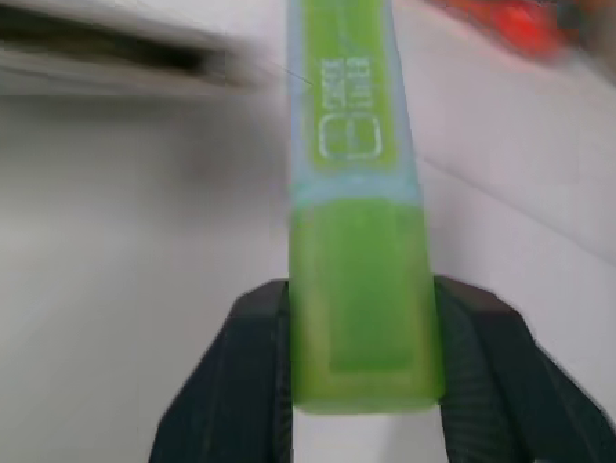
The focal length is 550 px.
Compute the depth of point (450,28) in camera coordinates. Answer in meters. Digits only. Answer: 0.371
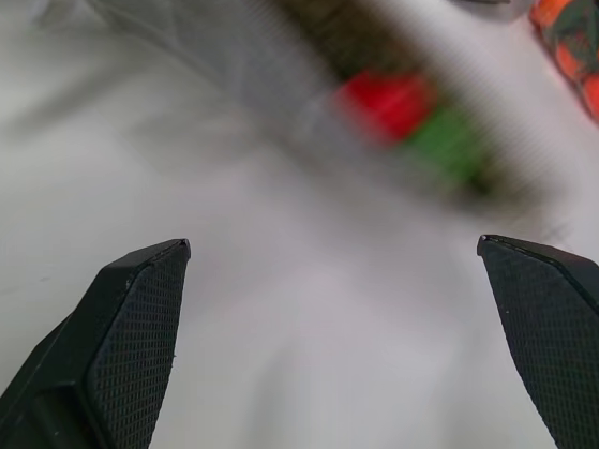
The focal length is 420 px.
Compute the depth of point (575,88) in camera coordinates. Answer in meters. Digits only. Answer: 0.391
